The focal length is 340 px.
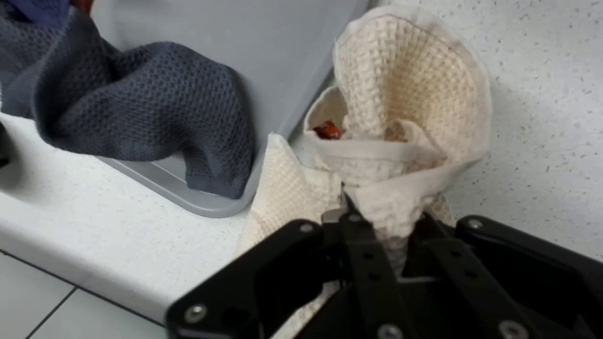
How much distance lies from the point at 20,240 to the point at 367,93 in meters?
0.59

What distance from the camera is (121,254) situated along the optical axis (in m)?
0.46

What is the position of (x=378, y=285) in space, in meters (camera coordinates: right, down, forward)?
(0.018, 0.029, 0.083)

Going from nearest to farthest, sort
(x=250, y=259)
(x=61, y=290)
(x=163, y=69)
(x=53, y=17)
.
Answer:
(x=250, y=259) < (x=163, y=69) < (x=53, y=17) < (x=61, y=290)

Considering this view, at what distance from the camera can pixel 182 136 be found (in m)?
0.30

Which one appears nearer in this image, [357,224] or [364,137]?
[357,224]

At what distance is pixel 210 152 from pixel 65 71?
4.79 inches

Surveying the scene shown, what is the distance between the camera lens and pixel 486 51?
23.8 cm

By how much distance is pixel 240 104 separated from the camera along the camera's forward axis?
0.28 meters

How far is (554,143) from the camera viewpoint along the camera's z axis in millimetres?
259

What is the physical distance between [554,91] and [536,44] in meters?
0.04

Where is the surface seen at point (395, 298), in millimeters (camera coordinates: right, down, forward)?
(21, 30, 78)

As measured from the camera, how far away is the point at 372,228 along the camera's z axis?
0.12 meters

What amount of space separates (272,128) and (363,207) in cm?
19.0

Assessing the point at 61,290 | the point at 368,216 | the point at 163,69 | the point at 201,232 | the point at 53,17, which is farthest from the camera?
the point at 61,290

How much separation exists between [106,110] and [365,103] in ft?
0.73

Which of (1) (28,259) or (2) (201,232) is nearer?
(2) (201,232)

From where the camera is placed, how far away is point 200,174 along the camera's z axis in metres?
0.35

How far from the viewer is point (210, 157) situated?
1.043 feet

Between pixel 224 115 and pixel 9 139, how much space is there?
0.30 metres

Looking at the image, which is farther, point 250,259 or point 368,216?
point 368,216

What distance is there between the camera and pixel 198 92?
264mm

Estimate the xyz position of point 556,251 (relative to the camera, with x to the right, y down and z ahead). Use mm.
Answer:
(76, 26, 104)
